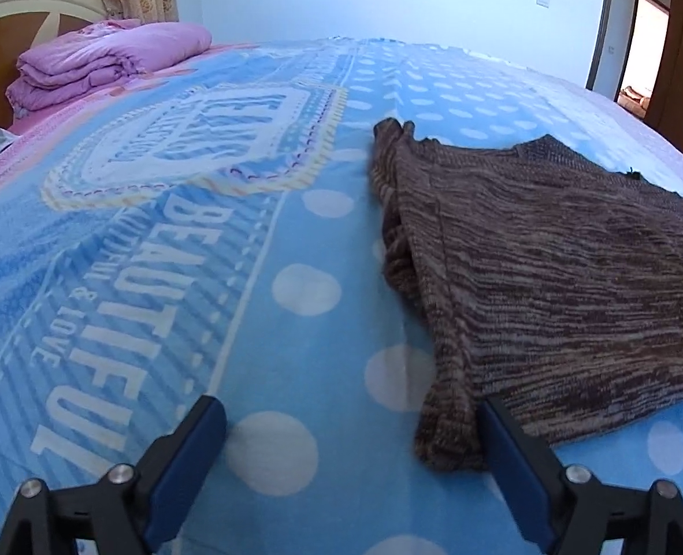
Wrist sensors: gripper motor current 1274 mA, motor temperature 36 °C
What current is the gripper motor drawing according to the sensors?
The gripper motor is drawing 1274 mA.

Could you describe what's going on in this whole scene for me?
A two-fingered gripper reaches over a bed covered in blue fabric with pale polka dots and printed lettering, and a brown knitted garment lies near its right finger. Folded pinkish-purple bedding sits at the far left by the headboard. A pale wall and an open doorway are visible in the background.

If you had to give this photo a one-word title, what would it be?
Laundry

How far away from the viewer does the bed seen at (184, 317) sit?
14.0 cm

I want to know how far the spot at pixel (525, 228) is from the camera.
18.1 cm

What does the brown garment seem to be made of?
It seems to be made of a soft knitted fabric.

